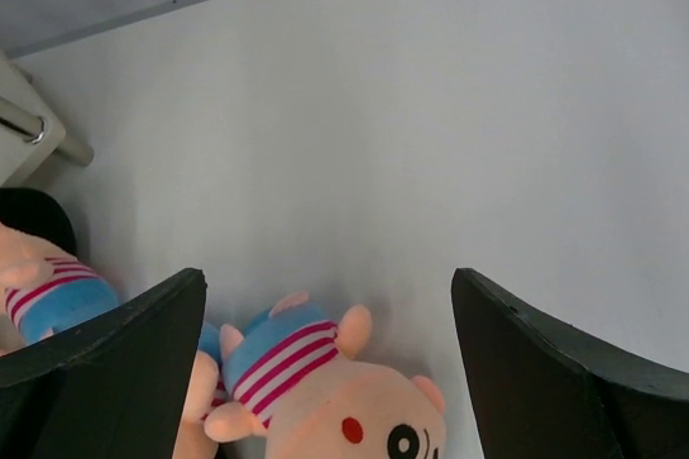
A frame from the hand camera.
In the wrist camera image, does the striped shirt at (68, 269) need to be moved right or left to be at the pink-limbed stuffed toy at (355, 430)?
Right.
Would a 10 centimetres forward shift leave the gripper's fingertips short of the striped shirt at (68, 269)?
Yes.
With the camera as the reference point, is the striped shirt at (68, 269) closer or farther than the pink-limbed stuffed toy?
Farther.
which way does the striped shirt at (68, 269) move in the image to get to the pink-limbed stuffed toy, up or down?
Down.
